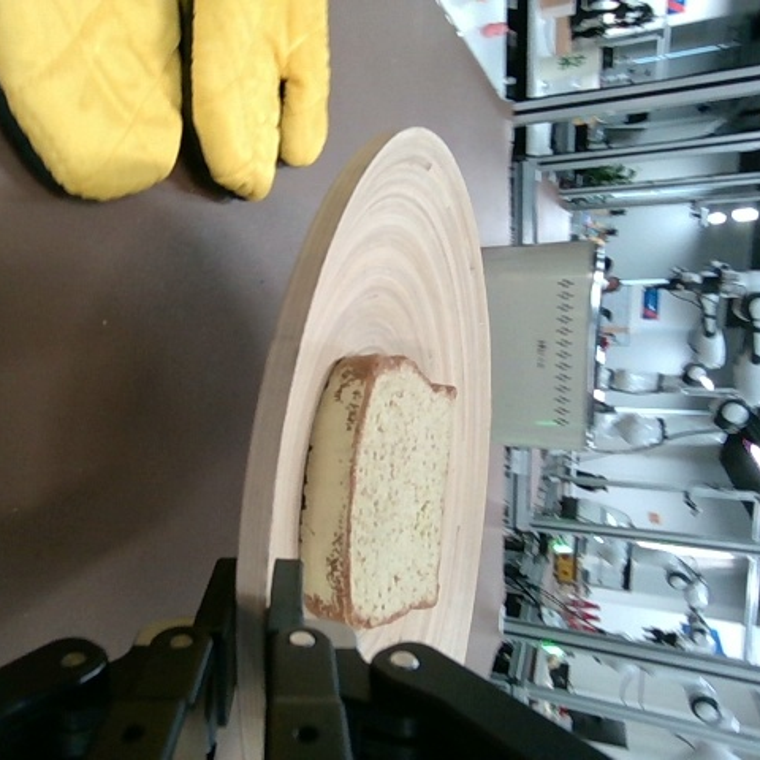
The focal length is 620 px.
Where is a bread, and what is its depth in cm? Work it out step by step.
Pixel: (393, 513)
Endpoints: (362, 630), (387, 357)
Apparent span = √((387 − 362)² + (630 − 357)²) = 274 px
Actual span ≈ 9.7 cm
Depth = focal length × actual span ÷ apparent span = 620 × 9.7 ÷ 274 = 21.9 cm
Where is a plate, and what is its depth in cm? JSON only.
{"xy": [393, 303], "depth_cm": 26.4}
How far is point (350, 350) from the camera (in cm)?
23.8
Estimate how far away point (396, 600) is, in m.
0.240
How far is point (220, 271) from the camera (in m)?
0.314
